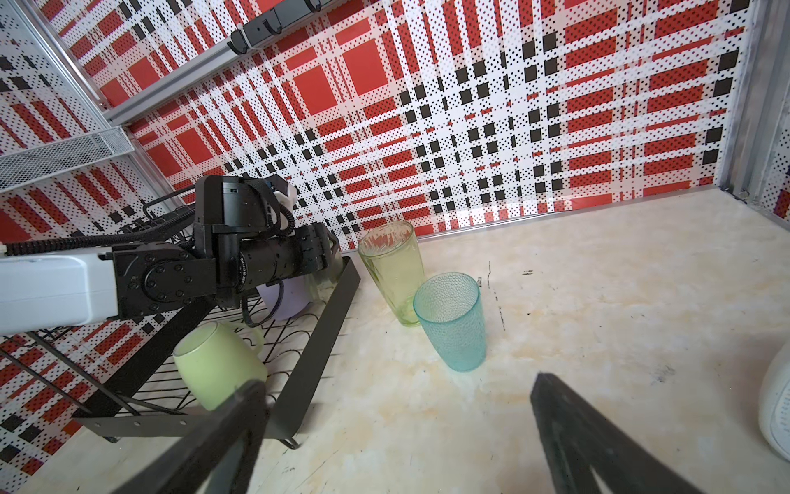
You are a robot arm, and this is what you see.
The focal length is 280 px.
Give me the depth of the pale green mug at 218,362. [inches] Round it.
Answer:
Roughly 14 inches.
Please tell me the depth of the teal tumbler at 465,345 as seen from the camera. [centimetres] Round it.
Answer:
Roughly 31 centimetres.
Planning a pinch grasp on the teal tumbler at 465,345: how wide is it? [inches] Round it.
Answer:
Roughly 3 inches.
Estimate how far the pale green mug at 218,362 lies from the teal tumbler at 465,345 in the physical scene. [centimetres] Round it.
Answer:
Roughly 31 centimetres.
